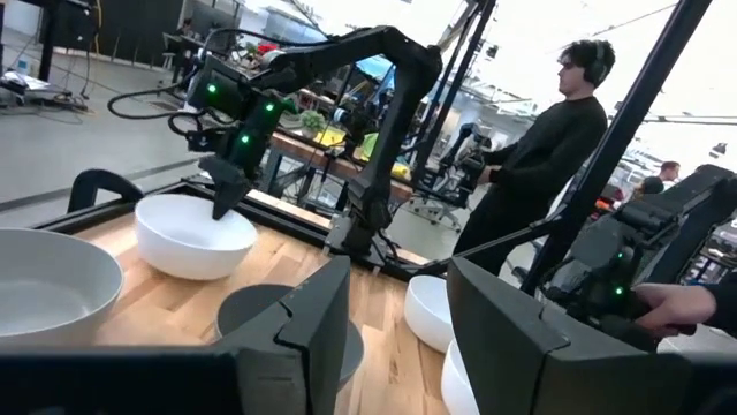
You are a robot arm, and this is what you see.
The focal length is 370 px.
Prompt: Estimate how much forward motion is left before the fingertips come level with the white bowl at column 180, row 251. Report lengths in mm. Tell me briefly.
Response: Approx. 316 millimeters.

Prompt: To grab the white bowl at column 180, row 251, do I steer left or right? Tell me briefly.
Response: Left for the white bowl at column 180, row 251.

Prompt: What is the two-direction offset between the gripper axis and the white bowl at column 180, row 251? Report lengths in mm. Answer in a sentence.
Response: Move the gripper 247 millimeters to the left and 149 millimeters down.

